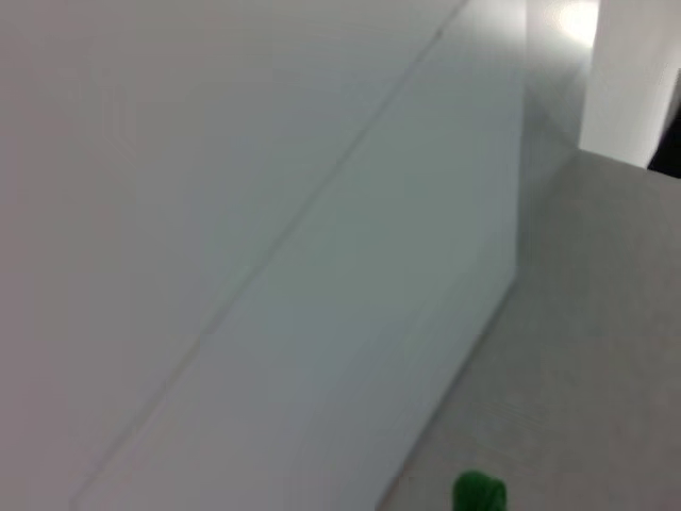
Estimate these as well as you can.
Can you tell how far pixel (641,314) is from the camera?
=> About 0.997 m from the camera.
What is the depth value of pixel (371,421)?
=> Around 0.789 m.
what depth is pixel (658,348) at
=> I'd estimate 0.957 m.
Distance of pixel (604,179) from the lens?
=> Maybe 1.164 m.
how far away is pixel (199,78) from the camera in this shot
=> Pixel (199,78) sits about 0.371 m away.
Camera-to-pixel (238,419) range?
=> The camera is 0.538 m from pixel (238,419).
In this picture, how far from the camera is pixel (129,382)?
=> Looks like 0.409 m.
